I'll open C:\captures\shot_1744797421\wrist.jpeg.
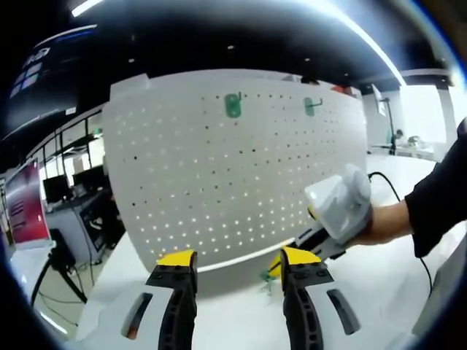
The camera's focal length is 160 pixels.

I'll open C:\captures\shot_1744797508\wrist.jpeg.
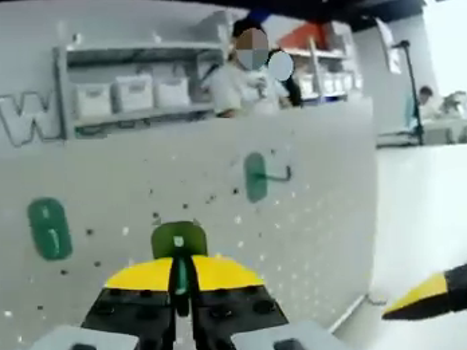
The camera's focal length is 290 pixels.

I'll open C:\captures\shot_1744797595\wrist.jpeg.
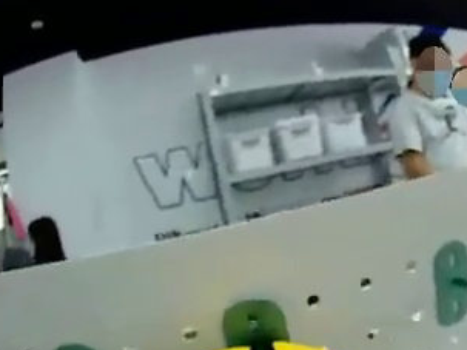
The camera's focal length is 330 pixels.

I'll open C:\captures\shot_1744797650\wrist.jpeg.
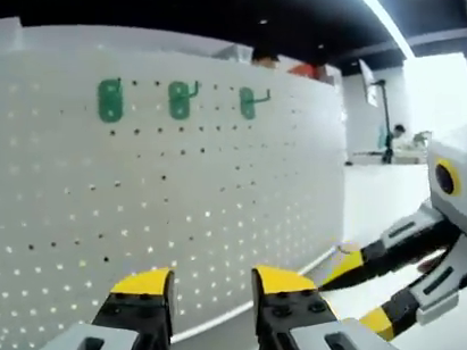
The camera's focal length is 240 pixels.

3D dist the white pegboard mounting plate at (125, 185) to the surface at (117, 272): 97 millimetres.
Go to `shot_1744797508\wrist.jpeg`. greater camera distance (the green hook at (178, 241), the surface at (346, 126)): The surface at (346, 126).
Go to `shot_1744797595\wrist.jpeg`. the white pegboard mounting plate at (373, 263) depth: 127 millimetres.
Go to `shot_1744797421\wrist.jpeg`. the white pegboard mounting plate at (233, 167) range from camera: 271 millimetres.
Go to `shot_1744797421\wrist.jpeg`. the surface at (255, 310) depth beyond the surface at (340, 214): 55 millimetres.
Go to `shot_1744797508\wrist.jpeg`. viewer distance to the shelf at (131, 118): 1997 millimetres.
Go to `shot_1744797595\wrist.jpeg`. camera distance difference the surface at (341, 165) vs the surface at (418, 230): 2517 millimetres.
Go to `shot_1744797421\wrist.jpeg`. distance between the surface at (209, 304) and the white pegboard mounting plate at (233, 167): 251 millimetres.
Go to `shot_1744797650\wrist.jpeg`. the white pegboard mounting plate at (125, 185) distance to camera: 226 millimetres.
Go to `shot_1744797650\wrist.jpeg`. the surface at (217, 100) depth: 288 millimetres.
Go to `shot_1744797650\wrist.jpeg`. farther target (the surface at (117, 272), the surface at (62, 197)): The surface at (117, 272).
